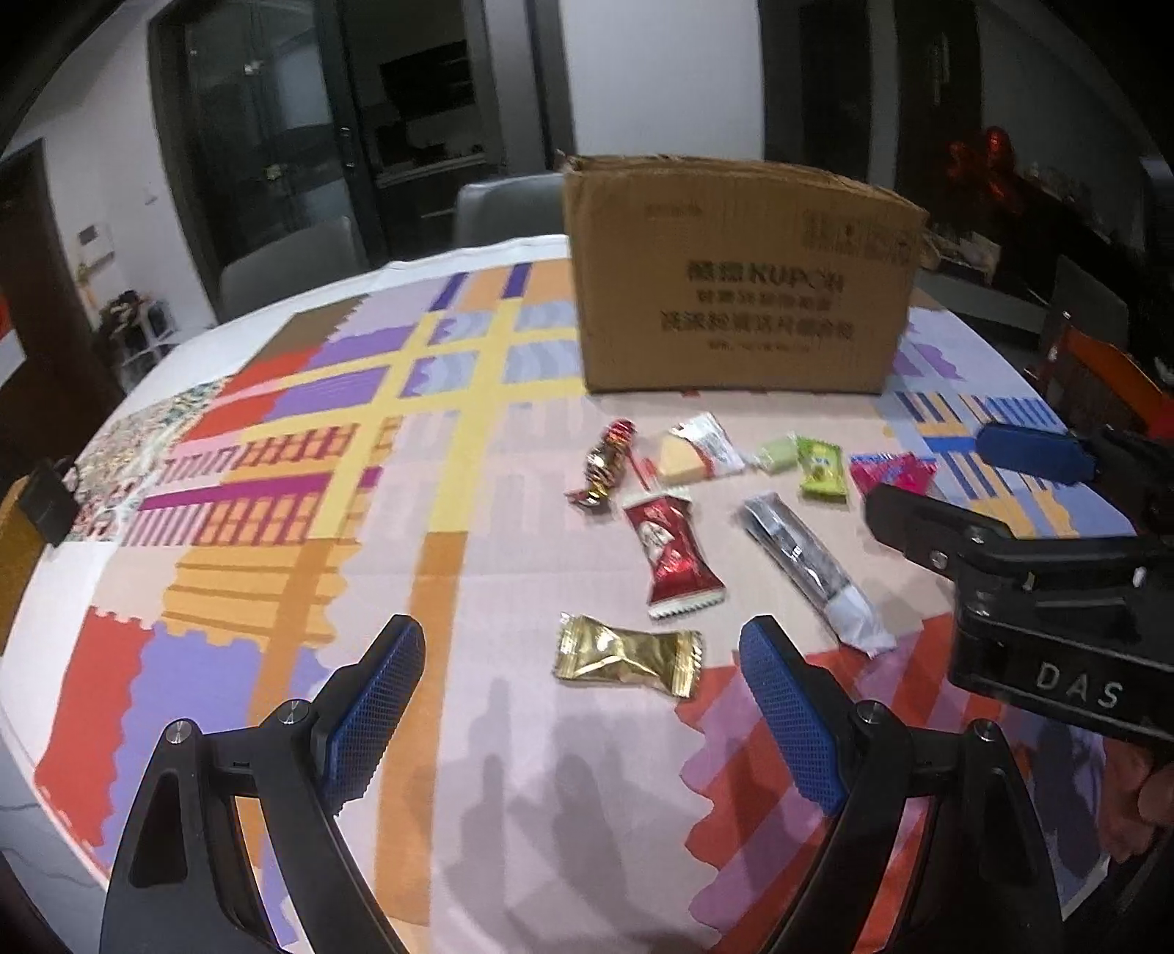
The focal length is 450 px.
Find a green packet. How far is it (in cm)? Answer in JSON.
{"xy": [821, 459], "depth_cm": 22.8}
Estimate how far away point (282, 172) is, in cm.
104.6
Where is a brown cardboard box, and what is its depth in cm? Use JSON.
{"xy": [715, 273], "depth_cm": 23.1}
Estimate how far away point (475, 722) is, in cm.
16.6
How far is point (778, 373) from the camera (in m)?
0.28
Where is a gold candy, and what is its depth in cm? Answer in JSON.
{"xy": [596, 650], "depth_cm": 17.9}
